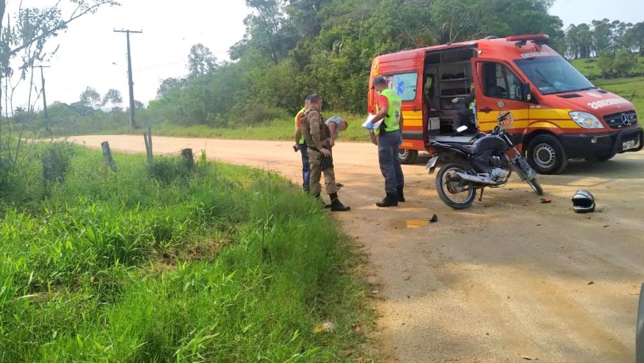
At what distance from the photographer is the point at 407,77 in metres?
11.2

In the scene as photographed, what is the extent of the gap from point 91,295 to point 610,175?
8.23m

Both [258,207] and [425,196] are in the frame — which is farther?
[425,196]

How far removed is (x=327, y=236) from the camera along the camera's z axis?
18.5ft

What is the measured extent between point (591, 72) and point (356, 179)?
31.1 metres

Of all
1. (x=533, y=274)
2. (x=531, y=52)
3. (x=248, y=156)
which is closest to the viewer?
(x=533, y=274)

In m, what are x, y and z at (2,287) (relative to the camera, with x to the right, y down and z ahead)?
(-2.12, 0.70, 3.41)

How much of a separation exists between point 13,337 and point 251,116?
32479 millimetres

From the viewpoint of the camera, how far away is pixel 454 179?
723 cm

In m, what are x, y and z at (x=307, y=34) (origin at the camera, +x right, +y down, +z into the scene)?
(-1.24, -12.30, 43.25)

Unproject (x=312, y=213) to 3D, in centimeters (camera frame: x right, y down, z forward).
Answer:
(-12, 41, 658)

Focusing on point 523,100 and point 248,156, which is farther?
point 248,156

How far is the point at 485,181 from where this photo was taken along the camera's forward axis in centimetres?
716

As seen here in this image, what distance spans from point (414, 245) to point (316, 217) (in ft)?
4.18

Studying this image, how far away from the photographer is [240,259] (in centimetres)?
461

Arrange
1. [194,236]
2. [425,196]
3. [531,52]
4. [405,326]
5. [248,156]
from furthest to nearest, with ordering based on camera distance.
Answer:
1. [248,156]
2. [531,52]
3. [425,196]
4. [194,236]
5. [405,326]

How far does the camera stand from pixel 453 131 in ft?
38.3

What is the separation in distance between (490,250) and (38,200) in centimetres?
585

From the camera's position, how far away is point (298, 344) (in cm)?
325

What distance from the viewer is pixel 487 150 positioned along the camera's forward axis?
729 centimetres

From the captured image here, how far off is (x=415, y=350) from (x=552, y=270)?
1960mm

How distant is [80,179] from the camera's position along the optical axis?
8306 mm

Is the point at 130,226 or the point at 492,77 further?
the point at 492,77
